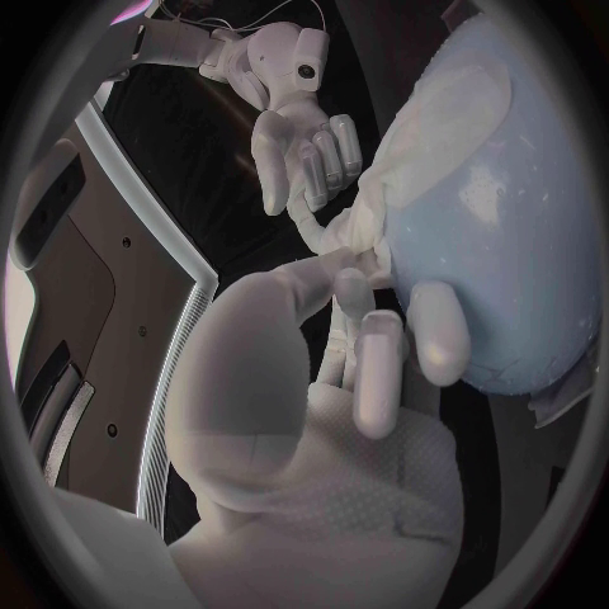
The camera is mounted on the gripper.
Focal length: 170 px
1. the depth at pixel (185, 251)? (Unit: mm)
That's 1153 millimeters.
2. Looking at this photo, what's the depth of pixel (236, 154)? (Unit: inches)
It's roughly 31.2 inches from the lens.
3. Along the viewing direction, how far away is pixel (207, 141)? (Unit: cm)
Close to 72.5 centimeters.
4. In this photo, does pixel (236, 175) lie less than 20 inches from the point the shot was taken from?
nope
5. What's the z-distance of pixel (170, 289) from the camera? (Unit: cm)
About 103.0 centimeters from the camera.
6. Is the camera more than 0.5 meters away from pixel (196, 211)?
yep
